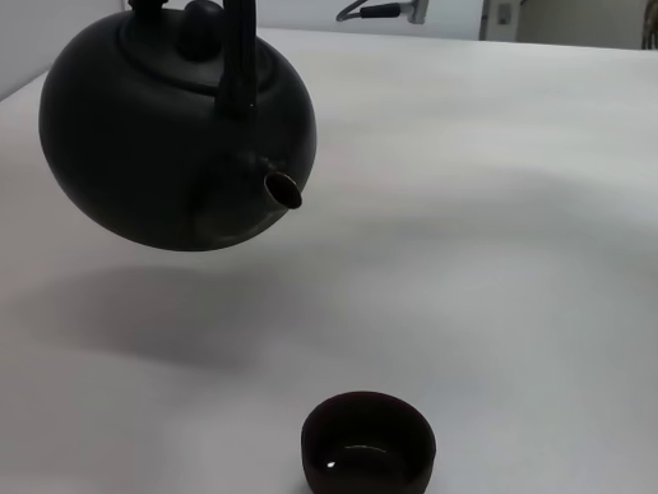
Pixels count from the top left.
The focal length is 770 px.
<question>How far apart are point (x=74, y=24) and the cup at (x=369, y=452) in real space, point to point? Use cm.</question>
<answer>~61.5 cm</answer>
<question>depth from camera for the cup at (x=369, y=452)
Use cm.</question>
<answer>~32.9 cm</answer>
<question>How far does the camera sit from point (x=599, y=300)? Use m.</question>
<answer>~0.432 m</answer>
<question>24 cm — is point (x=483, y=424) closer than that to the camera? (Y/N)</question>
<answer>N</answer>
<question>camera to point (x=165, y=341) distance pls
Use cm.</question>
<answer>~39.5 cm</answer>
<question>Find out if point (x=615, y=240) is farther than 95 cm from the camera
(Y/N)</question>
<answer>N</answer>
